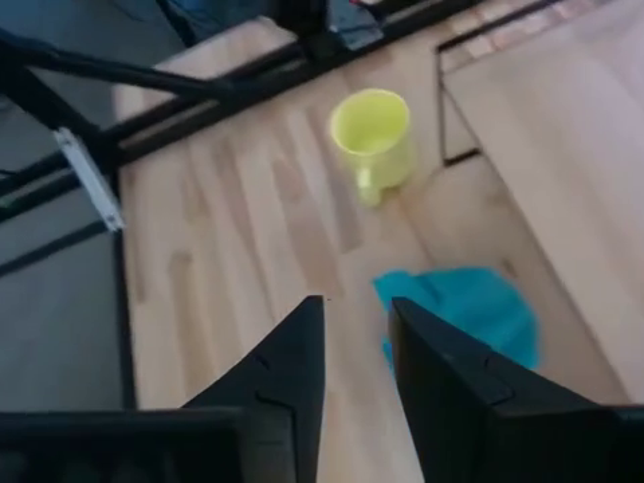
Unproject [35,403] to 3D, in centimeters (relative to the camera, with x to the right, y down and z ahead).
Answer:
(-99.0, 55.9, 150.5)

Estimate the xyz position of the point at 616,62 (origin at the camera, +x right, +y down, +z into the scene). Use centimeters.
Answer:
(24.0, -14.6, 34.9)

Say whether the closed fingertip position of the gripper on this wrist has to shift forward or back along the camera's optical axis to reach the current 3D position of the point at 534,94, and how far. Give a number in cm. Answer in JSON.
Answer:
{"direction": "forward", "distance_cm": 25.0}

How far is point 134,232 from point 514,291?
498 mm

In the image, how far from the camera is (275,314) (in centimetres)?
50.7

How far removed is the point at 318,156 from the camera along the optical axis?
22.92 inches

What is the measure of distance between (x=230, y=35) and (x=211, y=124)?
0.188 metres

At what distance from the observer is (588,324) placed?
0.924 feet

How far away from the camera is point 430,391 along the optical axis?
0.081m

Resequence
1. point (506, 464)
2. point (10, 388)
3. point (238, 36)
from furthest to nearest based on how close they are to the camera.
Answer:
point (10, 388) > point (238, 36) > point (506, 464)

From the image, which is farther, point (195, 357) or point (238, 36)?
point (238, 36)

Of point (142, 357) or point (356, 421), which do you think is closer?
point (356, 421)

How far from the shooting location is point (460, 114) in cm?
37.6

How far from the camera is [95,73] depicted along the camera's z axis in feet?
1.759

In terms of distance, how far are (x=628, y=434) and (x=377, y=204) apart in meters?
0.497

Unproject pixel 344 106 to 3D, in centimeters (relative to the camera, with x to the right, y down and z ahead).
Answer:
(2.5, -15.0, 48.3)

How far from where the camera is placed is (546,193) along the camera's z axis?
323 millimetres

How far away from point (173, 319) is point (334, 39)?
16.98 inches

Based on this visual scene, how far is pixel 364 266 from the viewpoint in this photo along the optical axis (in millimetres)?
501

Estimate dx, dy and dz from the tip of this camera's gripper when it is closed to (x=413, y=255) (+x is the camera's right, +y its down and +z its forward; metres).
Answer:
(0.092, -0.002, 0.380)

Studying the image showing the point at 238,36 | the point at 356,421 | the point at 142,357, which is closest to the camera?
the point at 356,421

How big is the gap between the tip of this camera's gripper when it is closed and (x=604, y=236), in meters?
0.266

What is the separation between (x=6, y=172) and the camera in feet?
2.360

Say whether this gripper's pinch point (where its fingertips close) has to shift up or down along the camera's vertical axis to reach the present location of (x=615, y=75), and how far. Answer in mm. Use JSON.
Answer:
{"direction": "up", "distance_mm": 151}

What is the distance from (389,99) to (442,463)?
1.472 feet

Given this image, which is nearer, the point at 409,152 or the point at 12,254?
the point at 409,152
